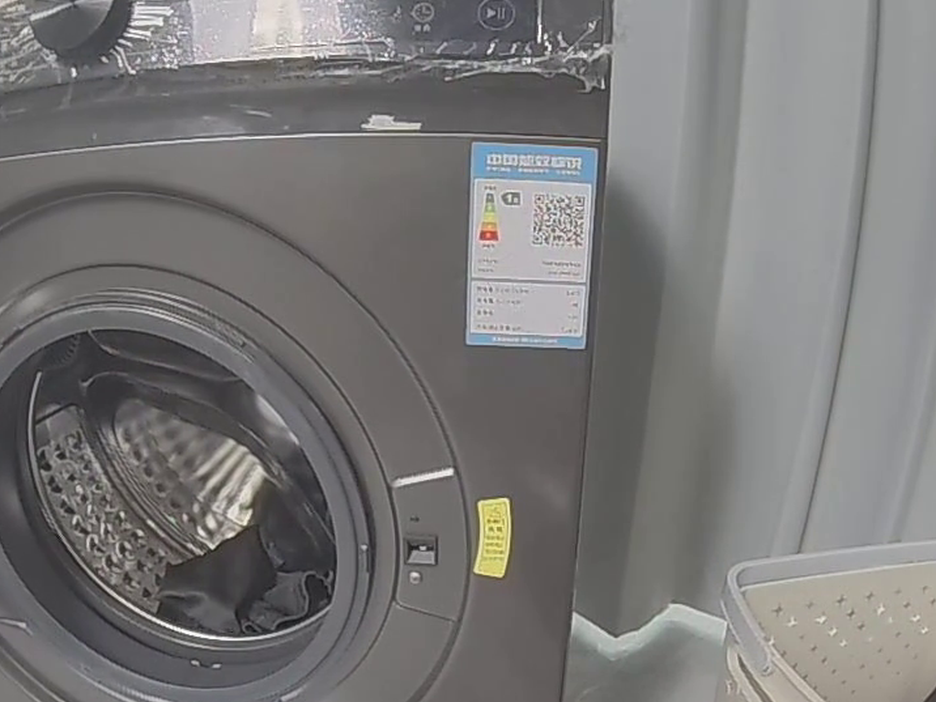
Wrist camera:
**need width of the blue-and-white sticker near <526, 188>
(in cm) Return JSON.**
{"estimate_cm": 6.7}

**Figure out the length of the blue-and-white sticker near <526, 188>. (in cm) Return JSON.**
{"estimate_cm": 11.0}

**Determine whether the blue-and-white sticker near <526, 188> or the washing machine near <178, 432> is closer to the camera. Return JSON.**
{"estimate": "blue-and-white sticker"}

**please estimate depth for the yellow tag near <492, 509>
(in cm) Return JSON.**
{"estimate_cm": 41.7}

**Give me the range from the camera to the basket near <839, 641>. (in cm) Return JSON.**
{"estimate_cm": 70.4}

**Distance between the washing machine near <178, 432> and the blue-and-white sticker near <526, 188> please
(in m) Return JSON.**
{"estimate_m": 0.555}

